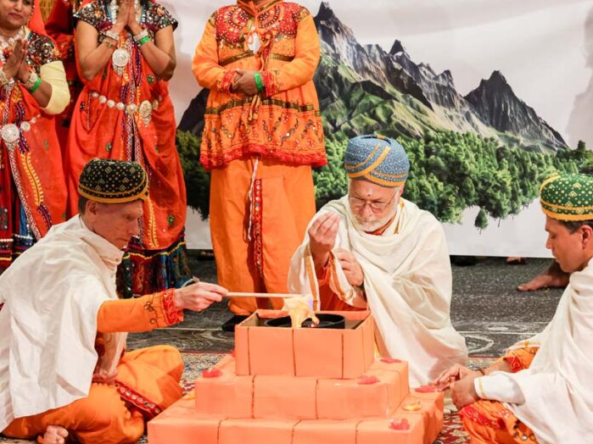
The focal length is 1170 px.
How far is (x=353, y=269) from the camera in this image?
13.3 feet

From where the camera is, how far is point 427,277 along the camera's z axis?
4.20 metres

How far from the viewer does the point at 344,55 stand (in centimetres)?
679

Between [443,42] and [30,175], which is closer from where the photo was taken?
[30,175]

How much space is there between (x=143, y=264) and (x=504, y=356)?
2.67 meters

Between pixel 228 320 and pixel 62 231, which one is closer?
pixel 62 231

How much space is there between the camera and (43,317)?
12.5 ft

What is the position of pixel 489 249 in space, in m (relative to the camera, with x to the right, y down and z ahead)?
(1.12, 0.16, 6.76)

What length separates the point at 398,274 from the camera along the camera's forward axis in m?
4.22

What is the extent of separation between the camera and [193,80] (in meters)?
6.78

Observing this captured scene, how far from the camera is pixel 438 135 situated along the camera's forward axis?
679cm

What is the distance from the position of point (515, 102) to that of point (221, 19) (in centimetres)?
187

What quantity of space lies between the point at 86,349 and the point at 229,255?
2.01 m

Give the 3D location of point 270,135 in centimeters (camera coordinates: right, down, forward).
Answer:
(-13, -41, 557)

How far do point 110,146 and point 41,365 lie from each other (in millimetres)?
2257

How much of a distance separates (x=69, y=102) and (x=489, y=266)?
270 centimetres

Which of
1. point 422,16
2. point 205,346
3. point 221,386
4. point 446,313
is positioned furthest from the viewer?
point 422,16

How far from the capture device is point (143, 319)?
3.58 m

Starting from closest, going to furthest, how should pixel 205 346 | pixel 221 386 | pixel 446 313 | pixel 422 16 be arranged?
pixel 221 386, pixel 446 313, pixel 205 346, pixel 422 16

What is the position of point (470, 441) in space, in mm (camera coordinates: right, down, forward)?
(537, 679, 3598)

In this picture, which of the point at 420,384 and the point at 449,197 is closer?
the point at 420,384

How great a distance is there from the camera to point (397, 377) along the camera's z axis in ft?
12.0

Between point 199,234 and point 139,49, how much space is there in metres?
1.47
